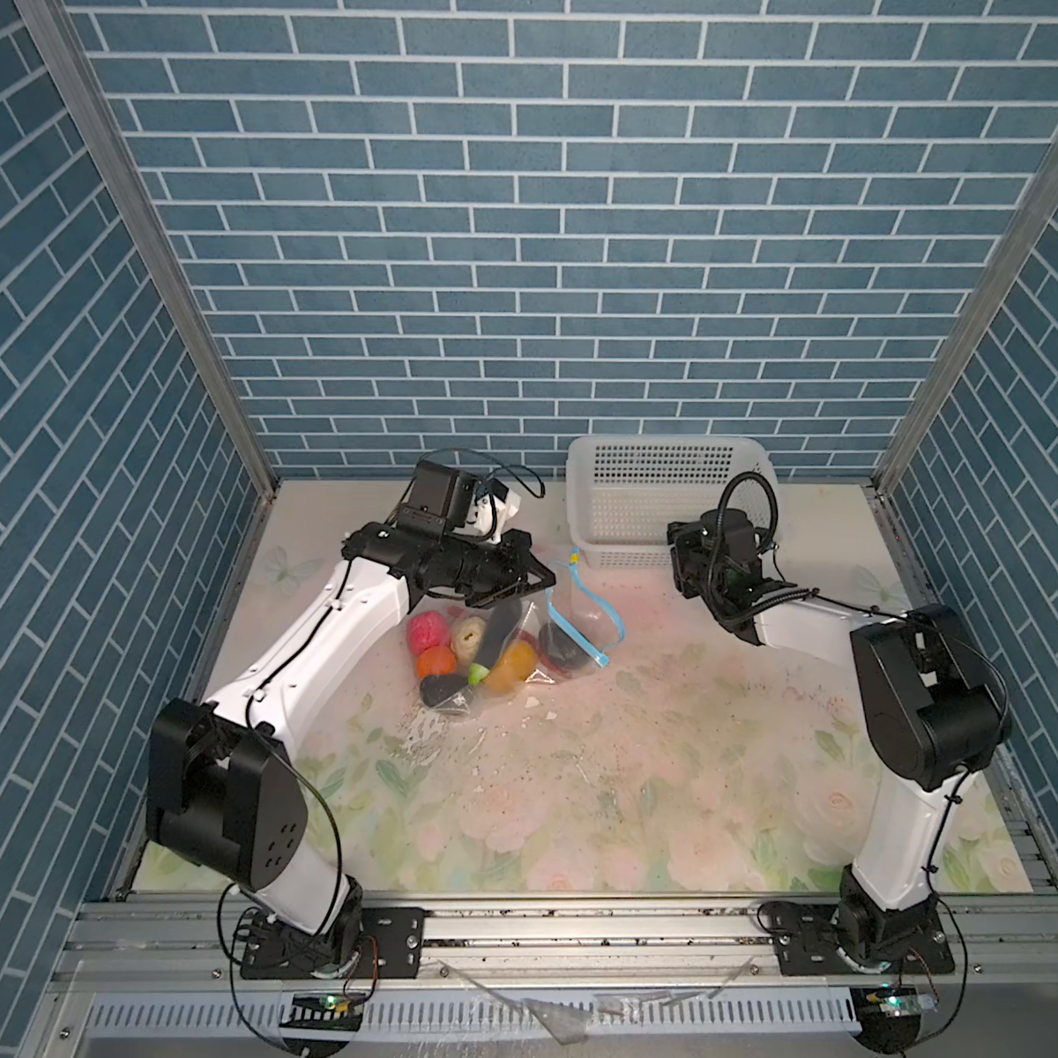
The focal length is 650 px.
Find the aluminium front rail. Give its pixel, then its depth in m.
(108, 944), 0.761 m
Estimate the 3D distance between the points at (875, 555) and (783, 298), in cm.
48.1
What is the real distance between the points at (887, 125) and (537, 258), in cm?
47.0
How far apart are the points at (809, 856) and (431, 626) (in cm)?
58.9
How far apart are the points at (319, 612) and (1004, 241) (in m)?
1.03
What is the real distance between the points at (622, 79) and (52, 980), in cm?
122.5
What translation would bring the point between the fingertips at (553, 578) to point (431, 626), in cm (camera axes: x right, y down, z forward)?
-17.9, 7.9, 15.0
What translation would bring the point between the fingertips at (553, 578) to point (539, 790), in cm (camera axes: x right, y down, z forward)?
-1.9, 28.7, 6.3
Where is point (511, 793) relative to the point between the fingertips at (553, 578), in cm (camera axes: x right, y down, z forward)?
-5.5, 29.0, 5.7
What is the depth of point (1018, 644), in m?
0.93
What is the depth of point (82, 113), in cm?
76.8
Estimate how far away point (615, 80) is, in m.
0.76
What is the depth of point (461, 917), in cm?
78.7
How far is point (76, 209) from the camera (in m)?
0.77
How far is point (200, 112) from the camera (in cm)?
79.7
